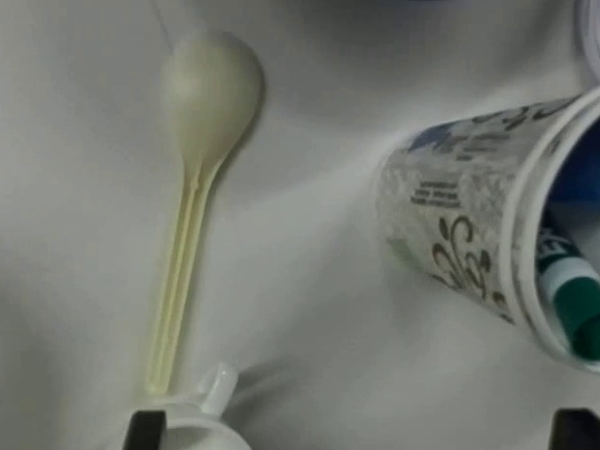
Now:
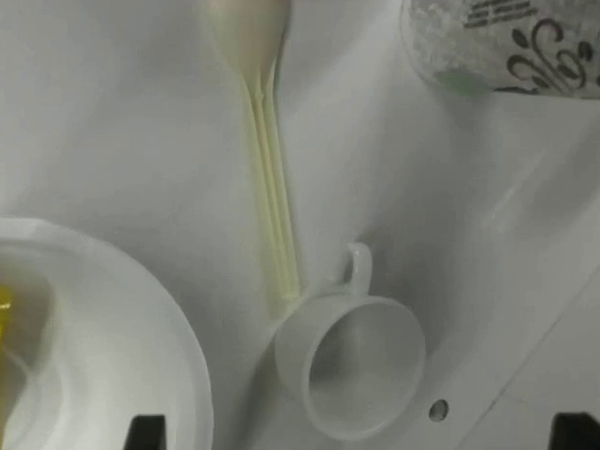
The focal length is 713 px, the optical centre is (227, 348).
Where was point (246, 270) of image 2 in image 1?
[119, 345]
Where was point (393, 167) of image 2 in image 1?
[313, 311]
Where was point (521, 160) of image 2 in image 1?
[457, 362]
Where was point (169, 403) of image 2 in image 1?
out of view
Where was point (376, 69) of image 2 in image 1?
[326, 211]
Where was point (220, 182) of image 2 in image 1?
[122, 250]
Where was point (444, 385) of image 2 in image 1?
out of view
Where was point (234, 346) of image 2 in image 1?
[79, 414]
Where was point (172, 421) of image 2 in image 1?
out of view
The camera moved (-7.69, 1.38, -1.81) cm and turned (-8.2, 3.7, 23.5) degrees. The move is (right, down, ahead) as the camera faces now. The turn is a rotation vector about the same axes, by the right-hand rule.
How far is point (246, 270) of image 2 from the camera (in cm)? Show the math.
In image 1: (119, 345)
Lens distortion: small
Without the rotation = (119, 345) rotated by (8.2, -3.7, -23.5) degrees = (59, 298)
Parallax in x = 59 - 246 = -187 px
Pixels from centre = 59 - 227 = -168 px
Depth = (focal length * move right - pixels from centre * move ahead) / parallax = (713 * (-7.69) - (-168) * (-1.81)) / (-187) = (-5482.97 - 304.08) / (-187) = -5787.05 / (-187) = 30.9 cm
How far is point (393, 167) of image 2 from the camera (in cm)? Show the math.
In image 1: (313, 311)
Lens distortion: small
Without the rotation = (313, 311) rotated by (8.2, -3.7, -23.5) degrees = (226, 188)
Parallax in x = 226 - 393 = -167 px
Pixels from centre = 226 - 227 = -1 px
Depth = (focal length * move right - pixels from centre * move ahead) / parallax = (713 * (-7.69) - (-1) * (-1.81)) / (-167) = (-5482.97 - 1.81) / (-167) = -5484.78 / (-167) = 32.8 cm
